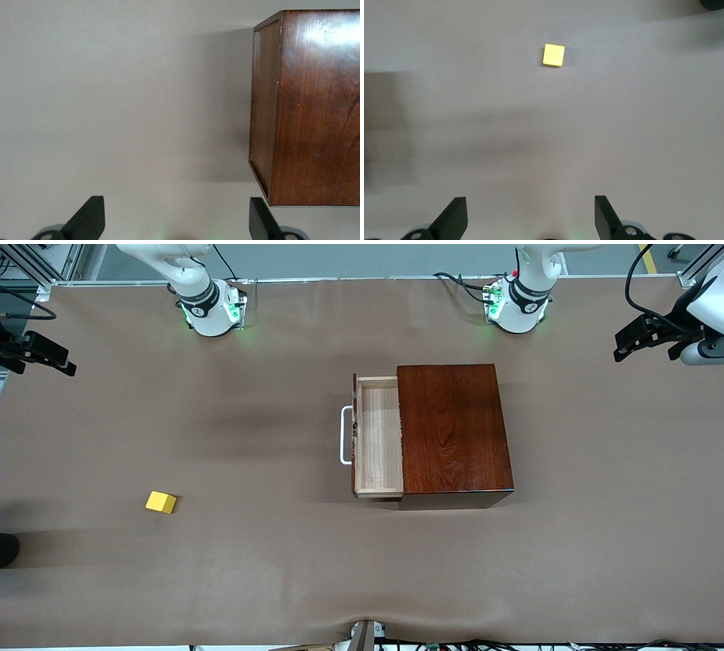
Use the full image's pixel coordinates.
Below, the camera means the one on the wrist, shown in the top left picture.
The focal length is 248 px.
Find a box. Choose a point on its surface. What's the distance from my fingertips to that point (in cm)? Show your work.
Where the fingertips would meet: at (176, 210), depth ~ 16.4 cm
Box: at (330, 108), depth ~ 41.5 cm
Forward = object depth - fingertip depth = 41.5 - 16.4 = 25.1 cm
Right of the fingertips ~ 24.3 cm
Down from the fingertips ~ -7.6 cm
Straight-line distance = sqrt(forward**2 + right**2 + down**2) = sqrt(25.1**2 + 24.3**2 + (-7.6)**2) = 35.8 cm
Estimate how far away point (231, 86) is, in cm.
62.3
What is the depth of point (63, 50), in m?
0.618
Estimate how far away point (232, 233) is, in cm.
71.6
